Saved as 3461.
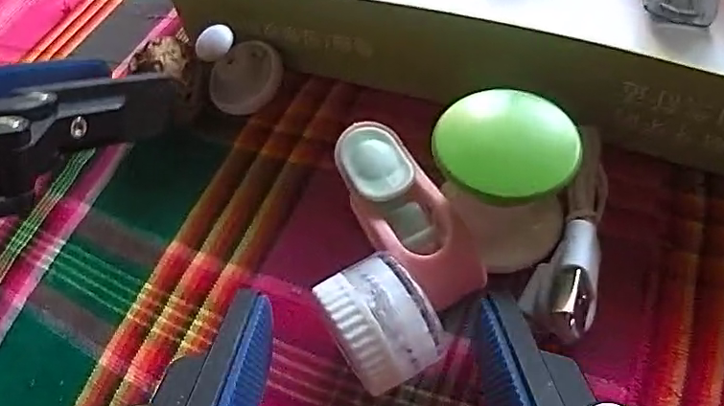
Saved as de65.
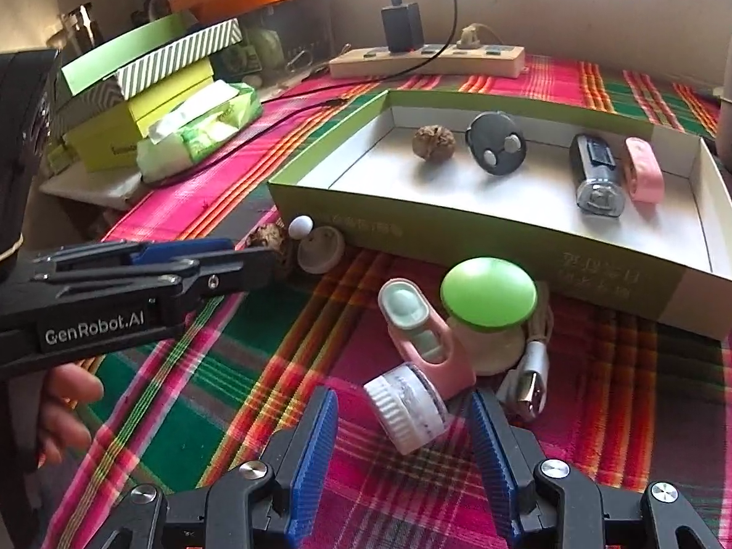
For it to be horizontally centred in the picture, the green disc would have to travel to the left.
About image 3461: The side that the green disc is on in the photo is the right.
